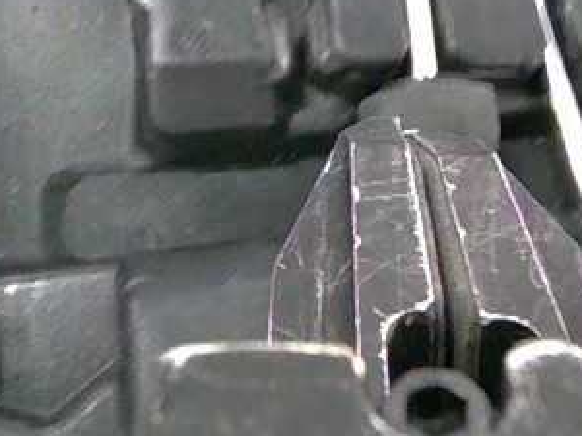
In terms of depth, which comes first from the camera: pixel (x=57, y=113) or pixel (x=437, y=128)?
Pixel (x=437, y=128), by the look of it.

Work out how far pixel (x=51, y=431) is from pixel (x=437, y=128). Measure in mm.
They're about 64 mm apart.

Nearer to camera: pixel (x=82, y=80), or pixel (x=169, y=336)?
Pixel (x=169, y=336), by the look of it.

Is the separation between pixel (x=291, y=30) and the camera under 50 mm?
no

